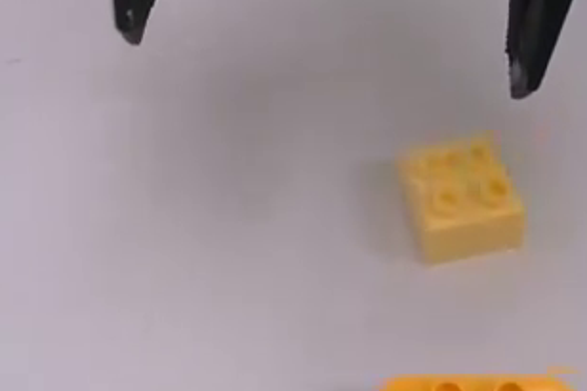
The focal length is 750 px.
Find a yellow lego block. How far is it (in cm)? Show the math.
Location: (465, 208)
Edge pixels: (451, 143), (473, 254)
Apparent size = √((473 − 451)² + (254 − 143)²) = 113 px
Real size ≈ 3.9 cm
Depth = focal length × real size / apparent size = 750 × 3.9 / 113 = 25.9 cm
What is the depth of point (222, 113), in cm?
30.4
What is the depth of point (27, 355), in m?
0.237
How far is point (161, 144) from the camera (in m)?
0.295
